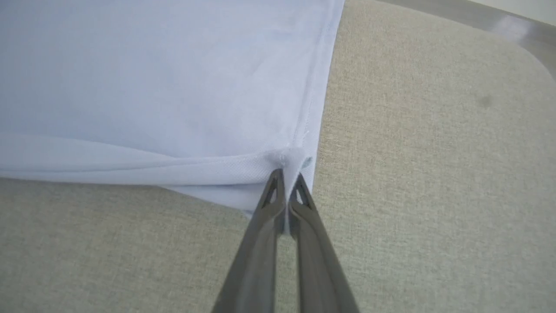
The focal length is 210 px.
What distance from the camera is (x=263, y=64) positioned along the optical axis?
188mm

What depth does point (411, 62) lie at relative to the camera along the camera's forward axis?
21.2 cm

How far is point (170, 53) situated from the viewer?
185 millimetres

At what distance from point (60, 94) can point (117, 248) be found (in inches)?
5.31

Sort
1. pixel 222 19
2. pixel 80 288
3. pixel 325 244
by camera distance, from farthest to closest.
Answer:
pixel 222 19 > pixel 80 288 > pixel 325 244

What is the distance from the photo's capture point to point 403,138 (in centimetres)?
17.4

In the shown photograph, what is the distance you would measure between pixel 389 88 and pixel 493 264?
15.5 centimetres

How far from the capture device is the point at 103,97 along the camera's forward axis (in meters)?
0.166

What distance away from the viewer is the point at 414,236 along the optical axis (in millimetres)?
147

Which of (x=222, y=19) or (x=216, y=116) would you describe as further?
(x=222, y=19)

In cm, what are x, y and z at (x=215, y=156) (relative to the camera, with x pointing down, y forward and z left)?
(0.0, 15.2, 4.5)

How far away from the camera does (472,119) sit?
0.625 ft

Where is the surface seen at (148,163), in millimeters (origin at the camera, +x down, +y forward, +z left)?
(5, 145, 89)

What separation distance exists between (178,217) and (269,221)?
0.307 ft

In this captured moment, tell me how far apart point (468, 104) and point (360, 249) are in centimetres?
17.6

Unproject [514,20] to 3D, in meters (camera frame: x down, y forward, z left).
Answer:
(-0.515, 0.754, -0.892)

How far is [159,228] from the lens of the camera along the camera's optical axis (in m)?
0.138

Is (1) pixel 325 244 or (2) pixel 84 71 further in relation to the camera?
(2) pixel 84 71

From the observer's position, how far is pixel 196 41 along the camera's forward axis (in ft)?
0.629

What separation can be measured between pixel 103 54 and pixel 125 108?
6.5cm

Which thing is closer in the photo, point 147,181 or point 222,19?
point 147,181

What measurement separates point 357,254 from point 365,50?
18.8 centimetres

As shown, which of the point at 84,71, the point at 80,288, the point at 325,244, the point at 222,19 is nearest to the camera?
the point at 325,244
